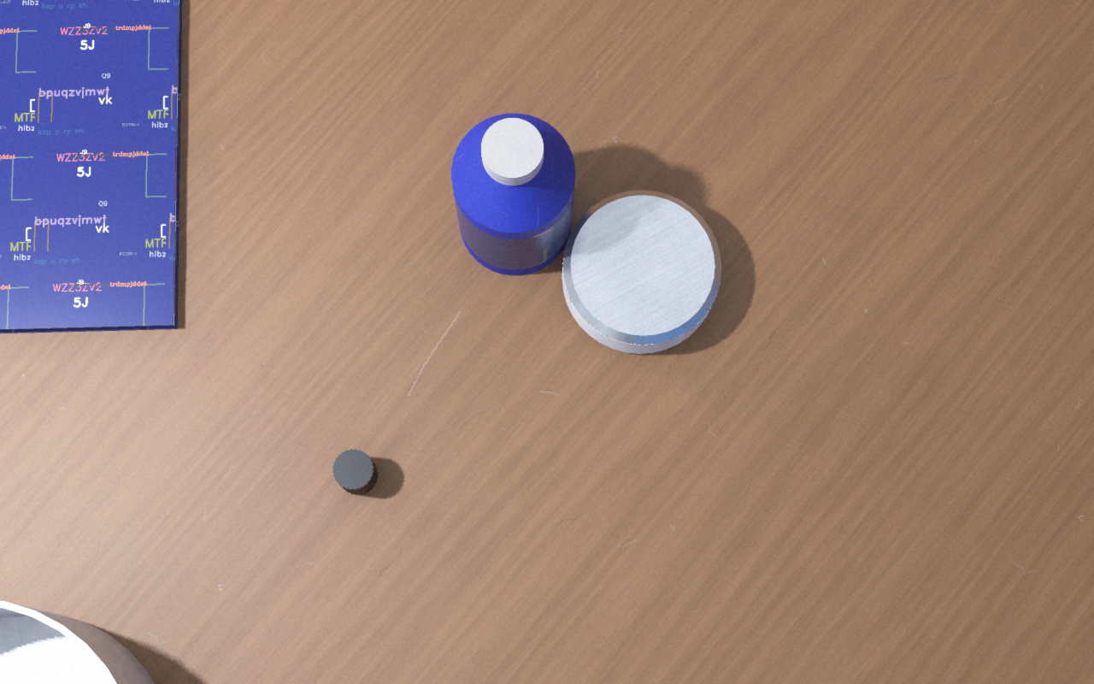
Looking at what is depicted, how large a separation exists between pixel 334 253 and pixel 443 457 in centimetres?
12.9

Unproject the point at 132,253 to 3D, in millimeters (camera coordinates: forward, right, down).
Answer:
(930, -226, -48)

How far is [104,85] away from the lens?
949mm

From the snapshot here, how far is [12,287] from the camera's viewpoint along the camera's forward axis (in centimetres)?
92.6

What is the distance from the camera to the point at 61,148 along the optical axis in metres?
0.941

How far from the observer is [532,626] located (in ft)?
2.968

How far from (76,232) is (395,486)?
224 mm

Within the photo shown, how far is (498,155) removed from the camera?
0.814 metres

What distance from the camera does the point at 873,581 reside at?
2.987 feet

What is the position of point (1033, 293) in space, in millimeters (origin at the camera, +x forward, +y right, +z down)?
(941, 269, -27)

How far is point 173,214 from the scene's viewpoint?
36.79 inches

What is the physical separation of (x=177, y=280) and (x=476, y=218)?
0.632 ft

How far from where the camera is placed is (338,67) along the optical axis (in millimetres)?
964

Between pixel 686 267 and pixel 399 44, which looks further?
pixel 399 44

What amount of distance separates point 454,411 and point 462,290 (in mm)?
68
